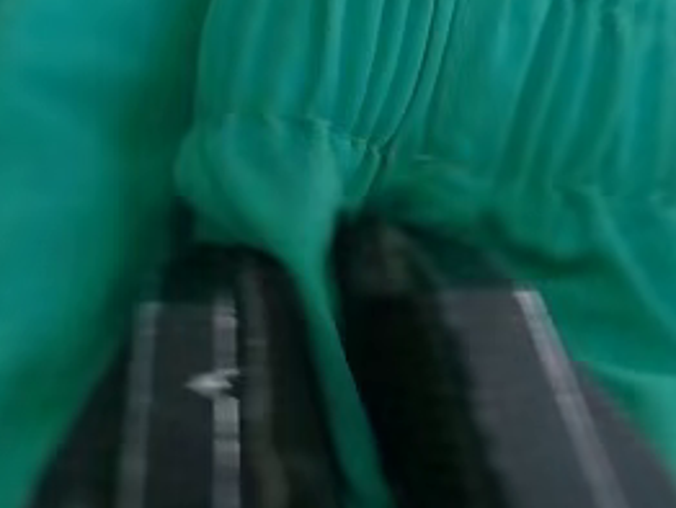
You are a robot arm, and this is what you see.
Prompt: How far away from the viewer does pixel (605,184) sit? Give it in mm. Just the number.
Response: 100

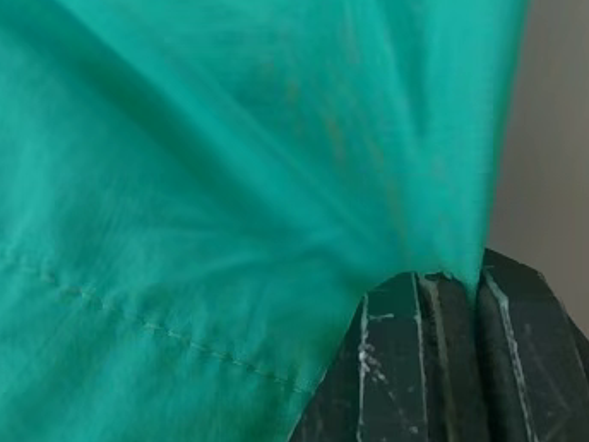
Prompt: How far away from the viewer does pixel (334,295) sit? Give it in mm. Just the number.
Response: 96

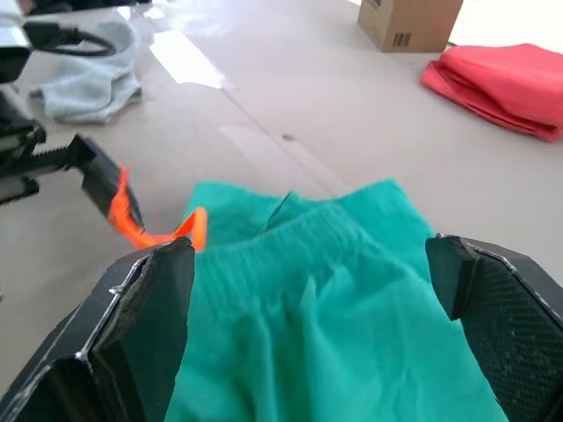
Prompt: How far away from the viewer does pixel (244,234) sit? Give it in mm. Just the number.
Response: 230

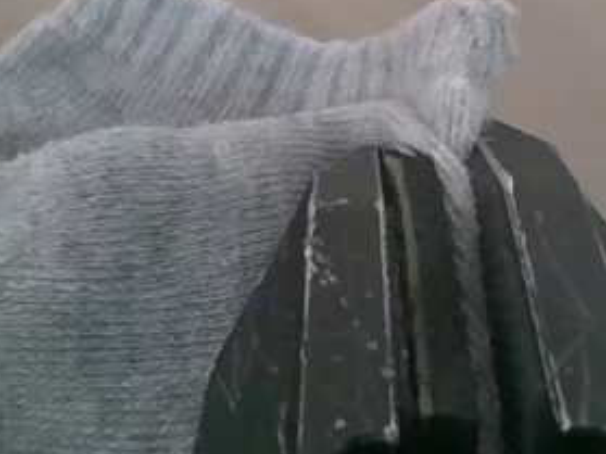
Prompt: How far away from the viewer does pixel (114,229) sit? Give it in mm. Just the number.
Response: 93

